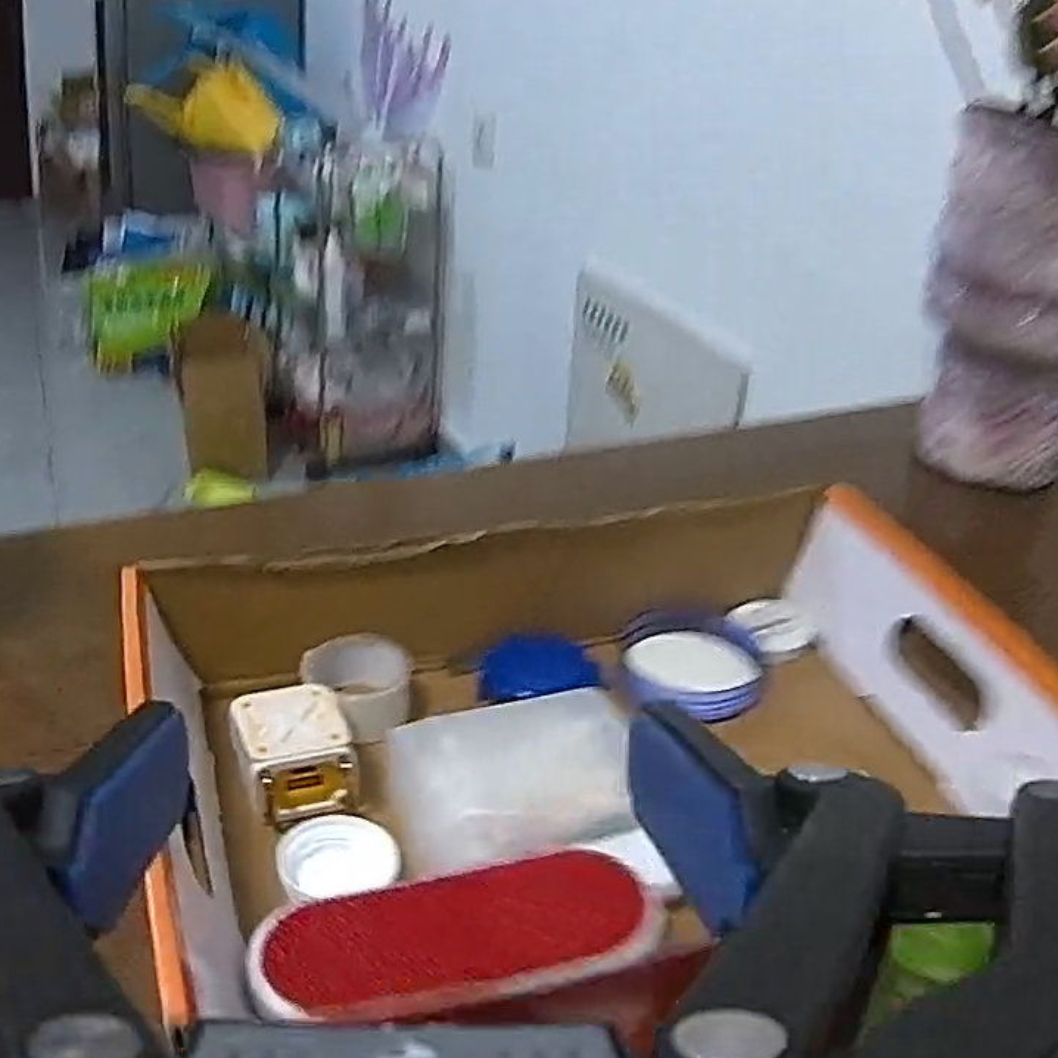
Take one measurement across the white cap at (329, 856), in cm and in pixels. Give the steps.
Real size ≈ 4.3 cm
Endpoints: (275, 866), (396, 845)
Size in pixels = √((396 − 275)² + (866 − 845)²) = 123 px
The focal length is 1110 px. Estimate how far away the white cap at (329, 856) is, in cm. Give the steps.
Depth = focal length × real size ÷ size in pixels = 1110 × 4.3 ÷ 123 = 38.8 cm
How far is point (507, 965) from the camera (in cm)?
30.5
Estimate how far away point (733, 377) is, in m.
1.318
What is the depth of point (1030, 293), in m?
0.599
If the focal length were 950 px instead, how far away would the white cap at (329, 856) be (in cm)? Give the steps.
Depth = focal length × real size ÷ size in pixels = 950 × 4.3 ÷ 123 = 33.2 cm
